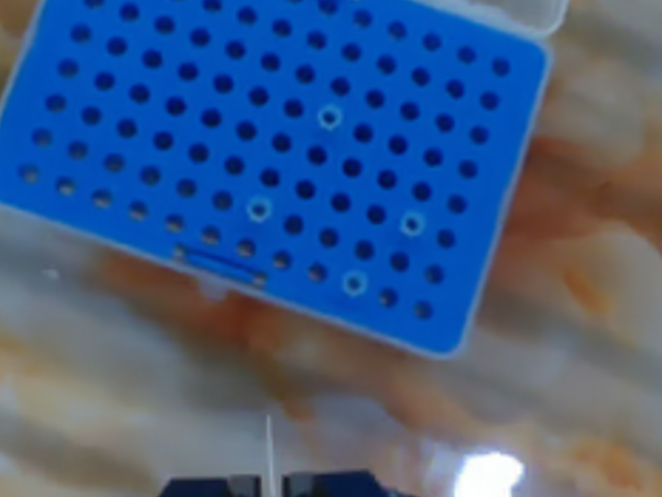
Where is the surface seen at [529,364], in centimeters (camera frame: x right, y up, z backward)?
(5.3, -3.1, -34.7)

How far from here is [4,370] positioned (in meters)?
0.329

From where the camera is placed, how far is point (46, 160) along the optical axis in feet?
0.984

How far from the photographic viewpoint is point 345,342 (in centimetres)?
34.1

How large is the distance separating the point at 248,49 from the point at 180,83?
1.9cm

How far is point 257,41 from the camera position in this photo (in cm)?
31.0

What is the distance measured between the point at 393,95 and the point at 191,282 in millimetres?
74

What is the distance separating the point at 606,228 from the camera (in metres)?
0.353

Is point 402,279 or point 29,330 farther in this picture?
point 29,330

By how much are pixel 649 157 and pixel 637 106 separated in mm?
15

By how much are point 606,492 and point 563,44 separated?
121mm

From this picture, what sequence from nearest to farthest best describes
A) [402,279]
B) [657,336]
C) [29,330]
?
1. [402,279]
2. [29,330]
3. [657,336]

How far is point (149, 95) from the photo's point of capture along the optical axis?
1.001 feet

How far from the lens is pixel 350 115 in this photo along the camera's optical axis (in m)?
0.311

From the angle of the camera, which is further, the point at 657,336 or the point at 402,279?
the point at 657,336

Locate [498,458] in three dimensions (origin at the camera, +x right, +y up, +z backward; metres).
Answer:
(0.044, -0.055, -0.345)

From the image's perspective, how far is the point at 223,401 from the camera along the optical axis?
336 mm

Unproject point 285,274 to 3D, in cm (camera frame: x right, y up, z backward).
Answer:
(-1.1, -0.6, -30.5)

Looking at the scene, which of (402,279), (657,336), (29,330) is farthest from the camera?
(657,336)

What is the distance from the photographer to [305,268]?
1.004ft

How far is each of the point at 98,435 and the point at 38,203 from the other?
6.7cm

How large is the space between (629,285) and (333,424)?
0.291ft
